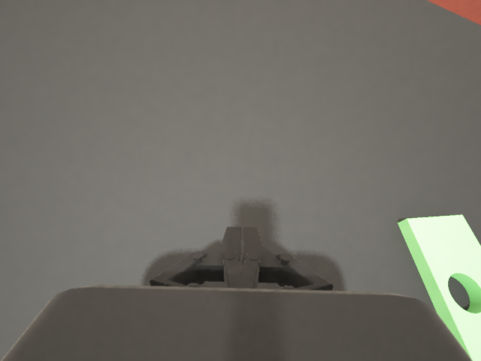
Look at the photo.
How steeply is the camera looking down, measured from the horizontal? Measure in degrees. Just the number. 61
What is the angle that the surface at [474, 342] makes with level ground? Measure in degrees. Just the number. 0
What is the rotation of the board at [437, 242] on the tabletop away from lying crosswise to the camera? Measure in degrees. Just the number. 84
